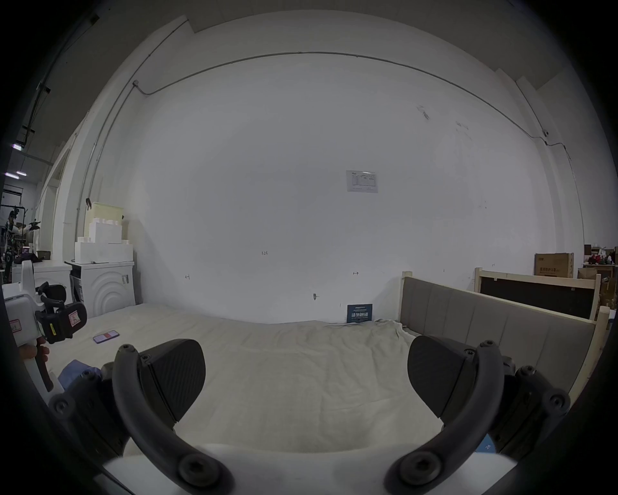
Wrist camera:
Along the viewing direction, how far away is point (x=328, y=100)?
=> about 4.0 ft
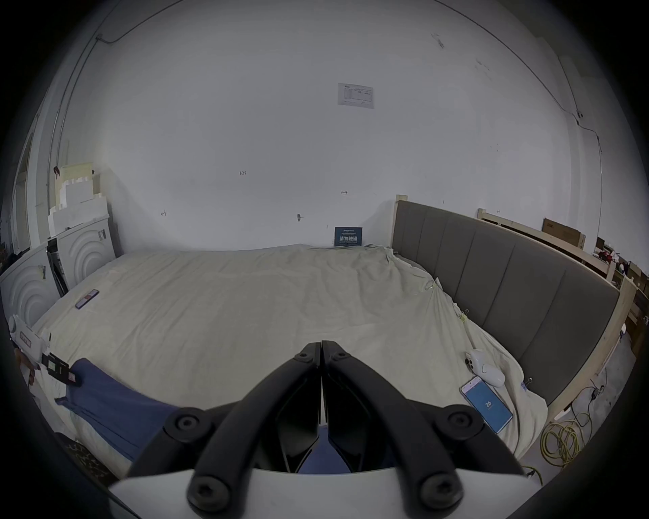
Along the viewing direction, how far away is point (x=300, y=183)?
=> about 3.5 ft
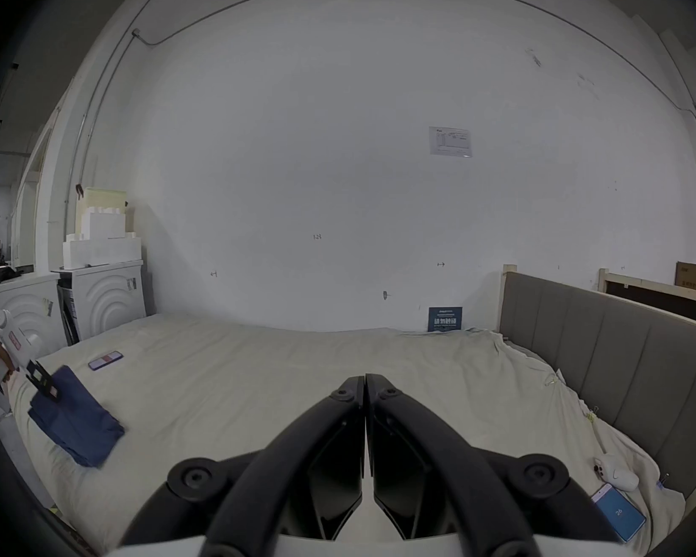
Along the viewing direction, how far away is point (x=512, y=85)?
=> about 2.9 ft
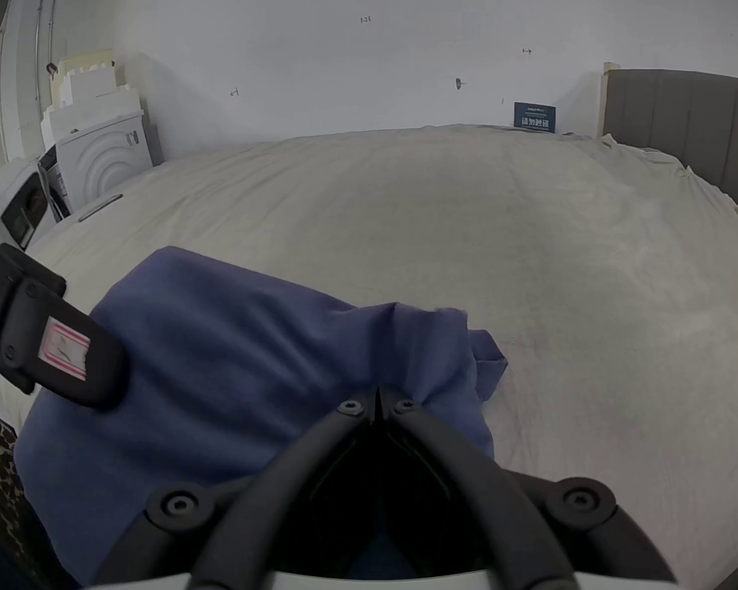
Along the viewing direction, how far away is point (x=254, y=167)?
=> about 1.7 ft
